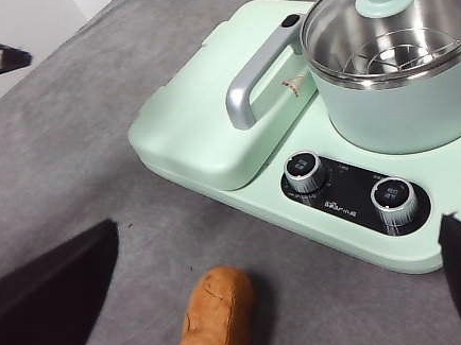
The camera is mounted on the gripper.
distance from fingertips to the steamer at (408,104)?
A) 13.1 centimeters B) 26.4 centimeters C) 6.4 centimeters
B)
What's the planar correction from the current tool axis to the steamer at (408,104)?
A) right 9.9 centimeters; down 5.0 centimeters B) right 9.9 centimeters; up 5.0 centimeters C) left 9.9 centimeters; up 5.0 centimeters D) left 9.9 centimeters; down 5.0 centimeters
A)
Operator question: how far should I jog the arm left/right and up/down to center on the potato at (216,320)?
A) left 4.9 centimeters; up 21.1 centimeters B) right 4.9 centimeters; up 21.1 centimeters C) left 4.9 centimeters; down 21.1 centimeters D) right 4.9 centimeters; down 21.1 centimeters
C)
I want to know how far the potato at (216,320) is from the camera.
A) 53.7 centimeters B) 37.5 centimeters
B)
